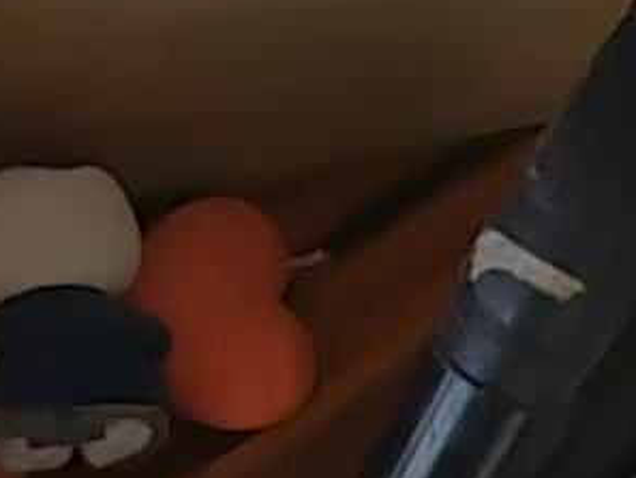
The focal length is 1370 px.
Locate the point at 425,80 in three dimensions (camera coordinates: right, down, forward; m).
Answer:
(0.084, -0.124, 1.069)

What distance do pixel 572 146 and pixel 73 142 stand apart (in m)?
0.820

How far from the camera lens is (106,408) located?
842mm

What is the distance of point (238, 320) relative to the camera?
943 mm

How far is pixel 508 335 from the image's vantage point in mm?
263

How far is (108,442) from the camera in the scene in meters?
0.856

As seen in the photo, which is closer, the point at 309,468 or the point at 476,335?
the point at 476,335

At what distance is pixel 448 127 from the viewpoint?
3.631ft

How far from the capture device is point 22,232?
0.901 metres

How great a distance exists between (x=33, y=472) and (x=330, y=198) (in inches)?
14.36

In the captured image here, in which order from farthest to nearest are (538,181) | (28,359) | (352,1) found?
(352,1) > (28,359) > (538,181)

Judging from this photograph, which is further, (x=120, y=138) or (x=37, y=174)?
(x=120, y=138)

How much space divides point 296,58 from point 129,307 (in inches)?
9.43

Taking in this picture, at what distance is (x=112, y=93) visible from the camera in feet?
3.309

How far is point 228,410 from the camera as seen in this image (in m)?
0.907

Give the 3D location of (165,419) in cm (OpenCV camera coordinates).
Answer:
(-9.5, 11.3, 87.9)

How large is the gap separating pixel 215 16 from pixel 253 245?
0.166m

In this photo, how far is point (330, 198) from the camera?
1.124 m

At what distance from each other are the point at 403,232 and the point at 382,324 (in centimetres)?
9.0

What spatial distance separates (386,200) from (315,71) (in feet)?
0.484

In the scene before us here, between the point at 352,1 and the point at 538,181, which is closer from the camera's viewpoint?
the point at 538,181

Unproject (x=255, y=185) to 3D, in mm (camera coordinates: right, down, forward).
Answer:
(-49, -43, 1101)

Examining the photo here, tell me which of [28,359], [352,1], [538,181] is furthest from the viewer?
[352,1]
